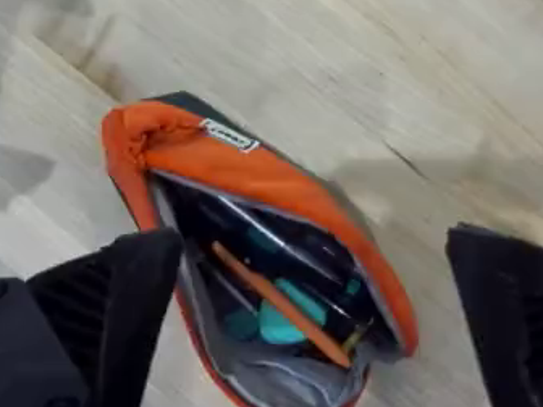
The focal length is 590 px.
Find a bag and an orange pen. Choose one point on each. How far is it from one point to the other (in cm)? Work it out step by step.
Bag: pixel (296, 310), depth ≈ 36.2 cm
Orange pen: pixel (328, 346), depth ≈ 36.0 cm
Offset across the image ≈ 2.9 cm
Depth offset = 36.2 - 36.0 = 0.2 cm
Distance = √(offset across the image² + depth offset²) = √(2.9² + 0.2²) = 2.9 cm
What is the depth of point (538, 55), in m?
0.381
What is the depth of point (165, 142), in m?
0.316
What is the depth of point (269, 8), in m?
0.393
